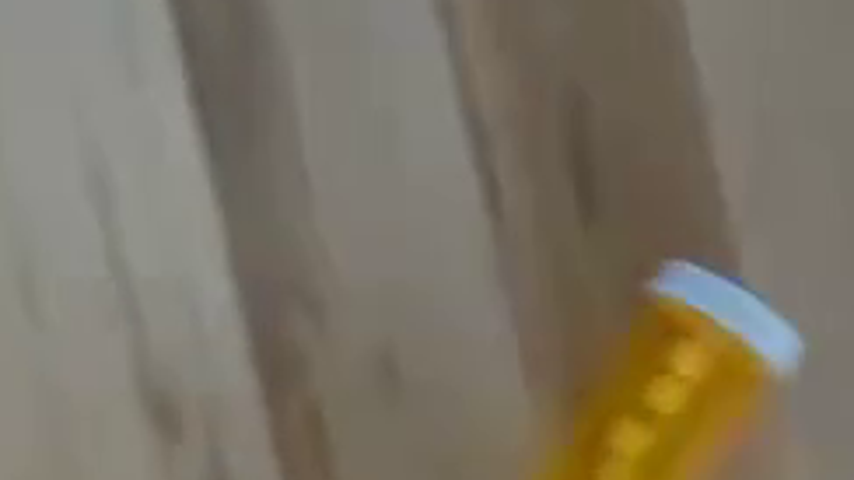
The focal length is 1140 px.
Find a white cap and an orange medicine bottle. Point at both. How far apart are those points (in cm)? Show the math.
White cap: at (687, 282), depth: about 18.8 cm
Orange medicine bottle: at (708, 352), depth: about 19.0 cm
Gap across the image: about 1.2 cm
Depth gap = 19.0 - 18.8 = 0.2 cm
Distance = sqrt(gap across the image^2 + depth gap^2) = sqrt(1.2^2 + 0.2^2) = 1.2 cm
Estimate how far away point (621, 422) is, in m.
0.195
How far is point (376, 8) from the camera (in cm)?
19.4
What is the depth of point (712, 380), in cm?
19.2
